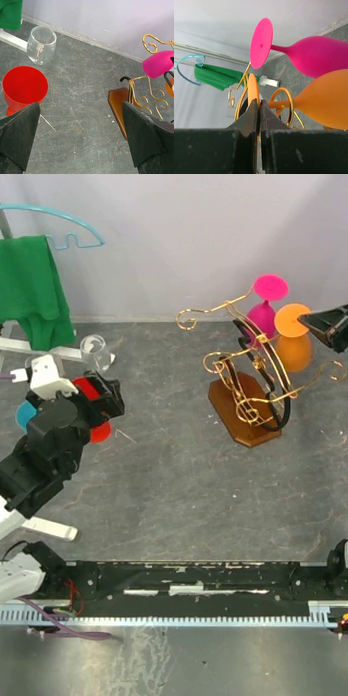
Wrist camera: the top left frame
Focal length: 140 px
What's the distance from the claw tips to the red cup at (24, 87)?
Approx. 23.0 centimeters.
